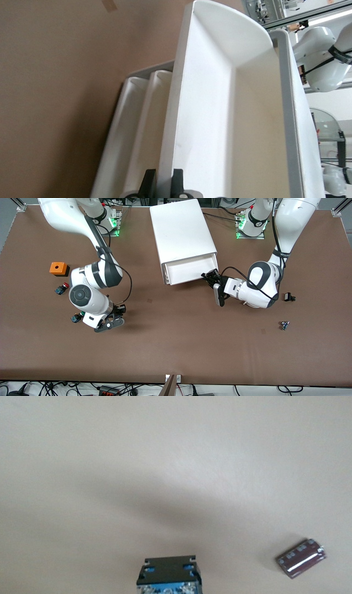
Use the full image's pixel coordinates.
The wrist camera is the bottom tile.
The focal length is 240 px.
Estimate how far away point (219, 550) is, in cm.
32.0
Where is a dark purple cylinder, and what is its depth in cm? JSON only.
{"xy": [301, 557], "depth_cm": 29.5}
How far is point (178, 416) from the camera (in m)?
0.295
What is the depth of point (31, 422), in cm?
29.9
